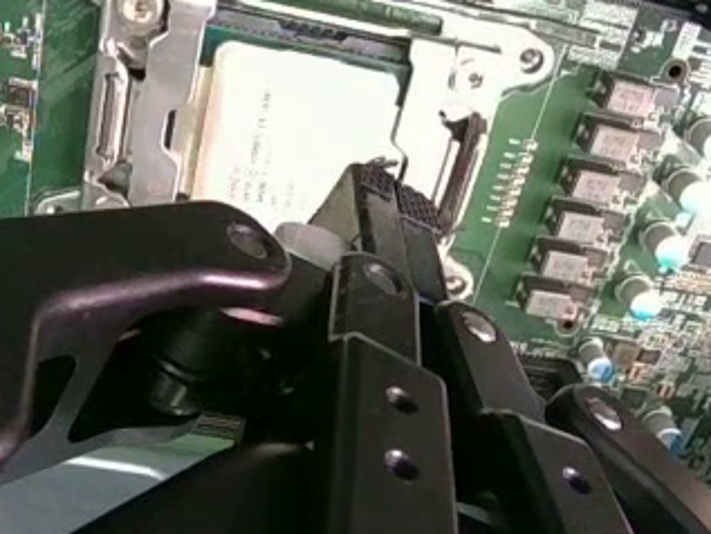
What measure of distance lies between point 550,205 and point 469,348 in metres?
0.10

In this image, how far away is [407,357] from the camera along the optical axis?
11.1cm

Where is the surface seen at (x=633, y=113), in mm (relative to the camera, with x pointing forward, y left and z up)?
(192, -59, 33)

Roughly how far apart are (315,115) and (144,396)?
9.0 cm

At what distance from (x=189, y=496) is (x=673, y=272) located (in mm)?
167

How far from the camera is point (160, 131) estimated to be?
182 mm

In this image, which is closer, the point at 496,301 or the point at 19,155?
the point at 19,155

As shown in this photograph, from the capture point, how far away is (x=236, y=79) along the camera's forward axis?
17.8cm

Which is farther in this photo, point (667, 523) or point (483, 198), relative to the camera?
point (483, 198)

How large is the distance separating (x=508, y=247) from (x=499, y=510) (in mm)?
119

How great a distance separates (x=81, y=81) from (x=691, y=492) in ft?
0.46

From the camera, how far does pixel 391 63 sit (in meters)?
0.18

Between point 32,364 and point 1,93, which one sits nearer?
point 32,364

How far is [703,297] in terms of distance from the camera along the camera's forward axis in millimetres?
224

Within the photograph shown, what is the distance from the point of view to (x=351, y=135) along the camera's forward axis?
18.6 cm

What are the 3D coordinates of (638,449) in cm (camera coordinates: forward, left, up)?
(11.7, -3.7, -2.4)

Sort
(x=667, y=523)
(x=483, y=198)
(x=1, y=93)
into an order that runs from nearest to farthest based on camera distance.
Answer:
(x=667, y=523)
(x=1, y=93)
(x=483, y=198)

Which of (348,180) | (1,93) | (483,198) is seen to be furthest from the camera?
(483,198)

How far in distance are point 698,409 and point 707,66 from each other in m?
0.10

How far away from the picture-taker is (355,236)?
0.15 m

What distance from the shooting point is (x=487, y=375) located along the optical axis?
0.380ft

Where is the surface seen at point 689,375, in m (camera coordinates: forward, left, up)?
(0.236, -0.087, -0.028)

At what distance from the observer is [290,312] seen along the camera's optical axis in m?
0.12
